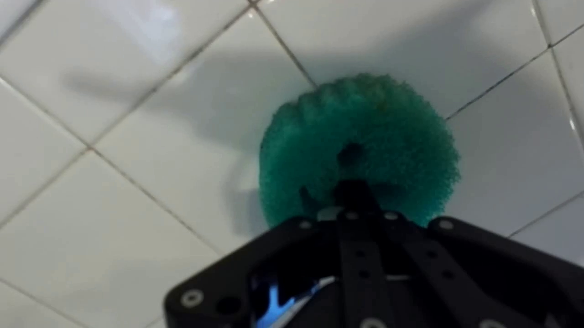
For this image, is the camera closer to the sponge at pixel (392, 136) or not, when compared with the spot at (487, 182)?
yep
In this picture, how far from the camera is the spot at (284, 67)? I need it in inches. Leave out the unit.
6.5
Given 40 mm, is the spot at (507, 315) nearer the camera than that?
nope
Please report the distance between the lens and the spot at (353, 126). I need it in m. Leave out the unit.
0.146
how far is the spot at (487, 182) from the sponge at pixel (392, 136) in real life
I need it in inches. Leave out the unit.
4.0
